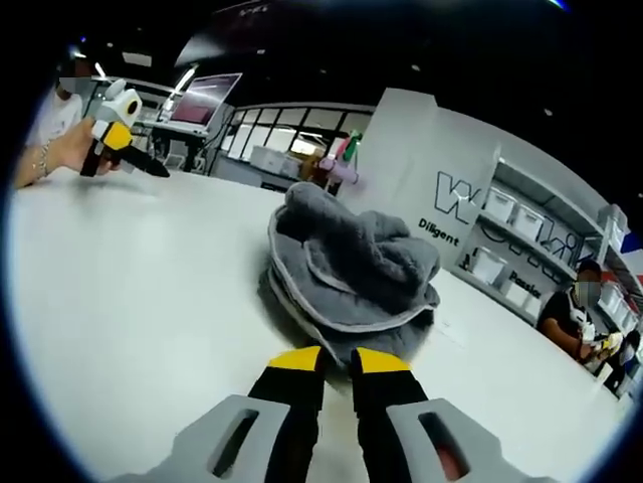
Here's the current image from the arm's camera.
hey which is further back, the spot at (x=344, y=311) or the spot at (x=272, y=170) the spot at (x=272, y=170)
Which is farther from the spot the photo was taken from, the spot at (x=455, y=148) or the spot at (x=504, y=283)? the spot at (x=455, y=148)
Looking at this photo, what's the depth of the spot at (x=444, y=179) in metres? roughly 2.19 metres
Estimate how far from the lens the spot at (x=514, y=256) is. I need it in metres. roughly 1.74 metres
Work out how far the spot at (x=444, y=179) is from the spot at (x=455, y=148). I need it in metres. roughly 0.46 metres
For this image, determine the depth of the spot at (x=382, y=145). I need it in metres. roughly 2.44 metres
